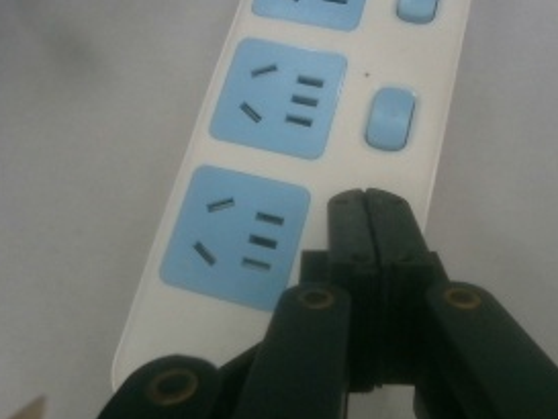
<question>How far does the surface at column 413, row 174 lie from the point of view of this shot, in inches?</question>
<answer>roughly 4.6 inches</answer>
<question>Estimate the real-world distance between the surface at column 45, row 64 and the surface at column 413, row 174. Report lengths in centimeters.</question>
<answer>roughly 14.9 centimeters</answer>
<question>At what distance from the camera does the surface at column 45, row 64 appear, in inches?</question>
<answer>roughly 7.1 inches</answer>
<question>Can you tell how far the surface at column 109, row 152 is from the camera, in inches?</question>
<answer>roughly 6.6 inches</answer>
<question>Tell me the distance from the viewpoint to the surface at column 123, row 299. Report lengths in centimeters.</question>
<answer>roughly 15.3 centimeters</answer>
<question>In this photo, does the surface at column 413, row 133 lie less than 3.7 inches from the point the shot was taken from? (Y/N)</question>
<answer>N</answer>
